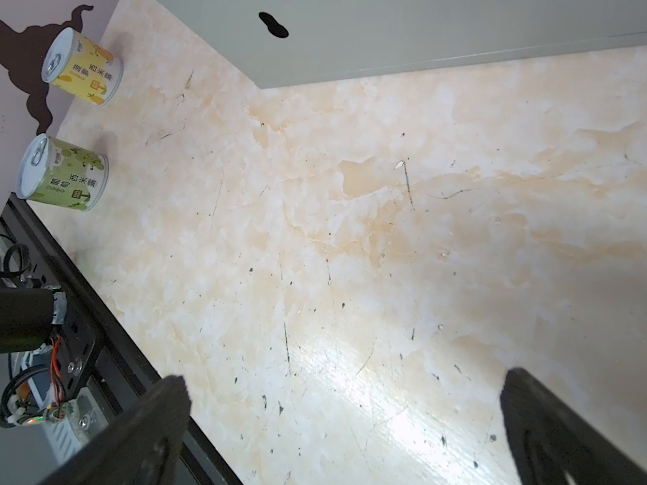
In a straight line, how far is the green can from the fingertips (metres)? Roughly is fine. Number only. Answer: 0.44
